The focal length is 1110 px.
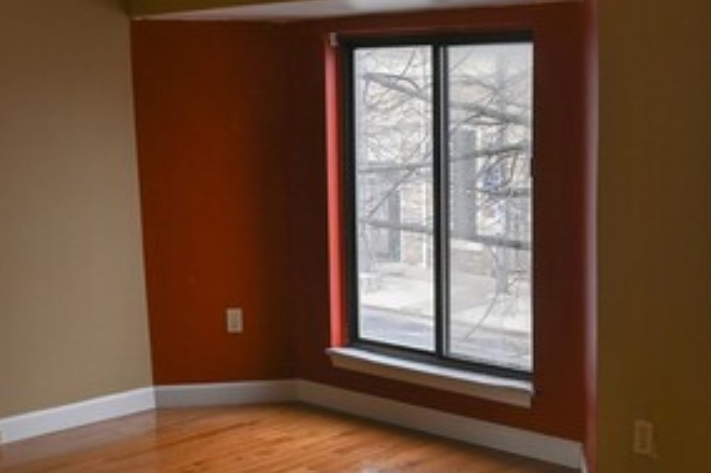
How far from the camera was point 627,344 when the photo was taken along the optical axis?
3.51 metres

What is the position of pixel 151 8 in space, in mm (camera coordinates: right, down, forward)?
(-914, -1037, 5306)

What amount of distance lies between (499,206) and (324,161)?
3.31ft

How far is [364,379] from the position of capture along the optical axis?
530cm

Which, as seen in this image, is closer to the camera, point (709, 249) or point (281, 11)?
point (709, 249)

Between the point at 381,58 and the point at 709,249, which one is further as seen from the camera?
the point at 381,58

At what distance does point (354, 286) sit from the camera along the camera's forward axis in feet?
17.8

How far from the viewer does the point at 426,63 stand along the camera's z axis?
497cm

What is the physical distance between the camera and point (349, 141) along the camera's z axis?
5.35 meters

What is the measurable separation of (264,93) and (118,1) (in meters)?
0.77

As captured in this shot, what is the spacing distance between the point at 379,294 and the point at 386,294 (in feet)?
0.16

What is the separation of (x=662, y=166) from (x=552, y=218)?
3.52ft

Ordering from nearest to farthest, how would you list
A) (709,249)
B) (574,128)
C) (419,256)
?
(709,249)
(574,128)
(419,256)

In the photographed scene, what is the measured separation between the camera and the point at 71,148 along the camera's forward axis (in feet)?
17.3

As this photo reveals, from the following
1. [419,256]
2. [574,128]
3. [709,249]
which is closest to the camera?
[709,249]

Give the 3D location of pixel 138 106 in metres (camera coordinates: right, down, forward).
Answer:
(-1.00, -0.61, 5.45)

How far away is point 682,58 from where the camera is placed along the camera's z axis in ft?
10.7

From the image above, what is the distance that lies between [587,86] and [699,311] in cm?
121

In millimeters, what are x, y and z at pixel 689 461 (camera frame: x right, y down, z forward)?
(1045, 708, 3357)

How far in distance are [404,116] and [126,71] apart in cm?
134

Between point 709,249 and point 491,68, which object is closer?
point 709,249

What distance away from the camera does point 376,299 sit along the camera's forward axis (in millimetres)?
5361

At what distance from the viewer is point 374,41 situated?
17.0ft
